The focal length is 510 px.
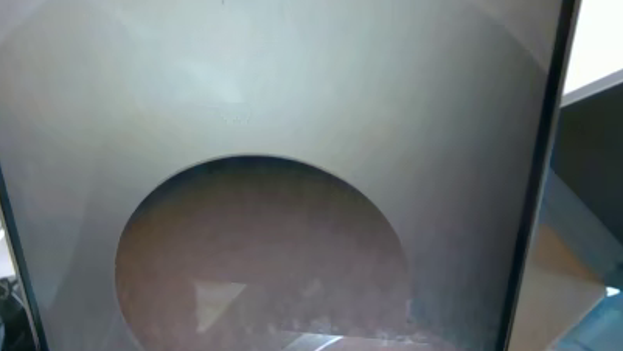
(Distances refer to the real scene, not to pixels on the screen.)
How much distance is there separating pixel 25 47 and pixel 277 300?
0.056m

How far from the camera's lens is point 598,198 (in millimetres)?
869

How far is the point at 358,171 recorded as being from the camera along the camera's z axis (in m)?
0.080

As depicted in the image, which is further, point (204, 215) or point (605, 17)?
point (605, 17)

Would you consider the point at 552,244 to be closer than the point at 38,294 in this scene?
No

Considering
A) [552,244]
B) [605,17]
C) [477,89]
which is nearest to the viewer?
[477,89]

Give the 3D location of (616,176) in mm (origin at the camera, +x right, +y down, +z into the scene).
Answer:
(458, 2, 782)

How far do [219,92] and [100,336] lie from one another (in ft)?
0.167

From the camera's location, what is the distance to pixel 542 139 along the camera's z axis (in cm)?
7.8

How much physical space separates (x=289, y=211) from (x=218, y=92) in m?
0.022

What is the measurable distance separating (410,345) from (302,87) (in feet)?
0.164

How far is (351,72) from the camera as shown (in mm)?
74

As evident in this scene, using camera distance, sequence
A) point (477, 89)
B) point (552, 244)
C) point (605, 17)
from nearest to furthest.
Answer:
point (477, 89) < point (605, 17) < point (552, 244)

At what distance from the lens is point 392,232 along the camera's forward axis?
0.083 meters

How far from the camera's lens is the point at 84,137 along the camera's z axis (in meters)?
0.077

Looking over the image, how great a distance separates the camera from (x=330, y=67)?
0.243 ft

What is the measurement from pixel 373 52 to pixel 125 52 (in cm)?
3.6

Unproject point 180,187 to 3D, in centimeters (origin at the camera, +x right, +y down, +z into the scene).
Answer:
(-2.1, 0.2, 8.0)

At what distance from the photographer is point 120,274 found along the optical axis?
8.5 centimetres

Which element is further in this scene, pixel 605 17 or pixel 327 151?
pixel 605 17

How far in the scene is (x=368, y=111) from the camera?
0.250 ft

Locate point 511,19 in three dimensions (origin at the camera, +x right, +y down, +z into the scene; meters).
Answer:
(0.027, -0.021, 0.072)

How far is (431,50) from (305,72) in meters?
0.018
